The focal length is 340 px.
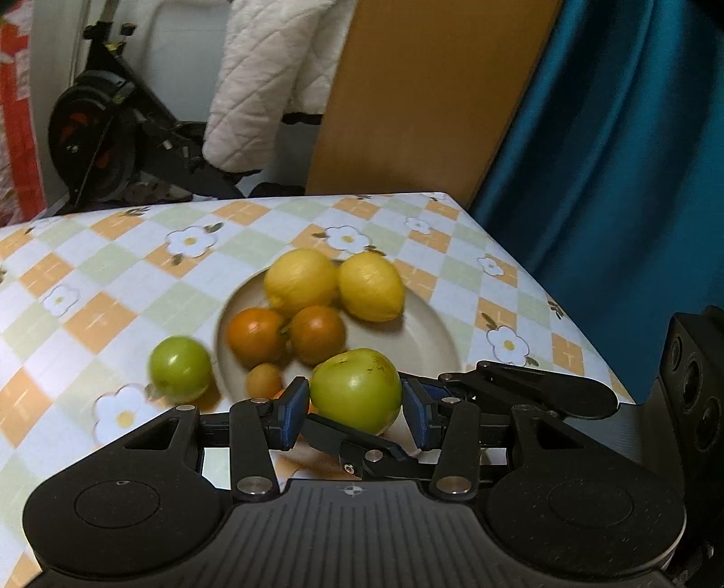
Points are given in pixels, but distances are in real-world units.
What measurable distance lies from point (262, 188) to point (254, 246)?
94.1 cm

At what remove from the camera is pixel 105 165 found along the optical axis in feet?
2.806

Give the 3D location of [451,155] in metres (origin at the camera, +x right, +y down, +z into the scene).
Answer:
(0.176, -0.274, 0.555)

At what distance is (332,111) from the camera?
1.683 ft

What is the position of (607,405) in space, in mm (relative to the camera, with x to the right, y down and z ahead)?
(127, 50, 131)

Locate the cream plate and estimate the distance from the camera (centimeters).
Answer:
[425, 343], 29.9 centimeters

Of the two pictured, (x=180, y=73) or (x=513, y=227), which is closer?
(x=513, y=227)

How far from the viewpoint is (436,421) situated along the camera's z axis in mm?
108

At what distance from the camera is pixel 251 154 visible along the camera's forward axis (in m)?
0.681

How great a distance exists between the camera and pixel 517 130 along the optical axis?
491 mm

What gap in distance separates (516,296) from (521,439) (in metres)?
0.383

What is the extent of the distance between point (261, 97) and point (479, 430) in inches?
28.11

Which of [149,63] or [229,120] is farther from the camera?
[149,63]

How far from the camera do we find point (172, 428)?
0.086m

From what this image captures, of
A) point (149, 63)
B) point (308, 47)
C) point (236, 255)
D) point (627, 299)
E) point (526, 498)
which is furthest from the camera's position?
point (149, 63)

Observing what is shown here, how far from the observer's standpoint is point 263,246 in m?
0.355

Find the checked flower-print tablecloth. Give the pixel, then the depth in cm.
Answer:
(136, 262), 29.0 cm

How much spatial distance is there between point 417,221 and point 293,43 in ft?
1.476

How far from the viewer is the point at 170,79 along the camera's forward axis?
91.5 centimetres
